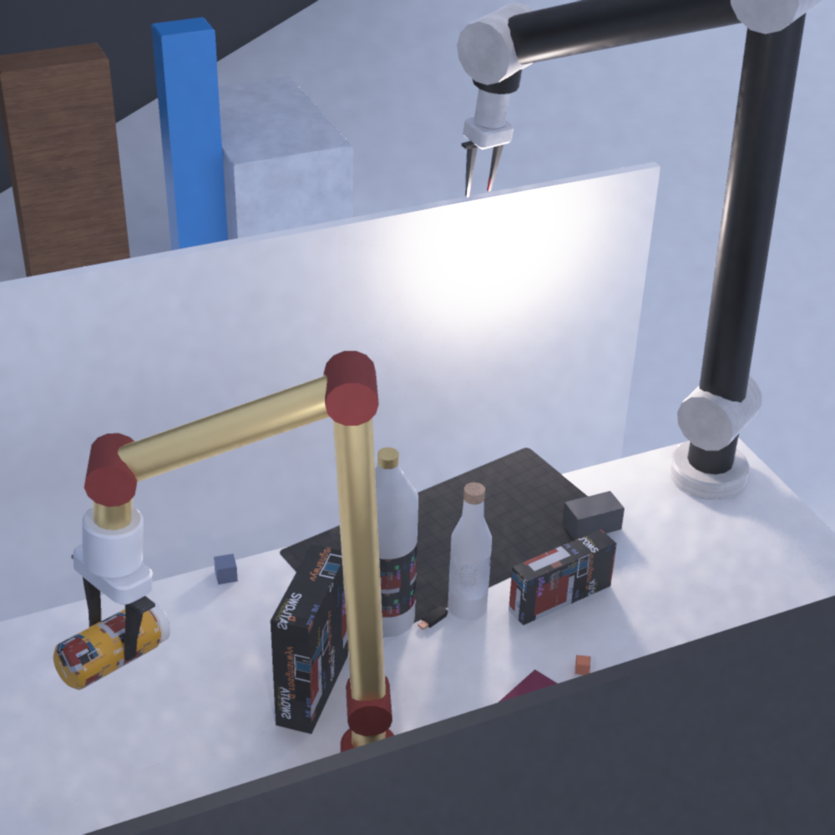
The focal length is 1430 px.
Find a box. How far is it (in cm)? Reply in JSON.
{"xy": [561, 576], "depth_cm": 214.4}
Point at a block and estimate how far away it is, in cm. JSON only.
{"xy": [593, 514], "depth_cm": 229.8}
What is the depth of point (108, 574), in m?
1.674
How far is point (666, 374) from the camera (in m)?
3.947
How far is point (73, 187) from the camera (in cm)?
401.4
